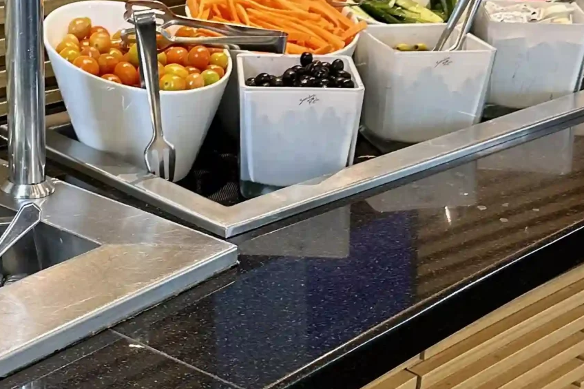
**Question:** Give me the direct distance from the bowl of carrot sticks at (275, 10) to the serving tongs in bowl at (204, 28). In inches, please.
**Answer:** 5.4 in

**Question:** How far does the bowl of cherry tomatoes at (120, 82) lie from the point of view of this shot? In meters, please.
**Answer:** 1.968 m

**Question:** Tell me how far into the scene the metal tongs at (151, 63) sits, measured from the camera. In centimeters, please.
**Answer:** 192.4 cm

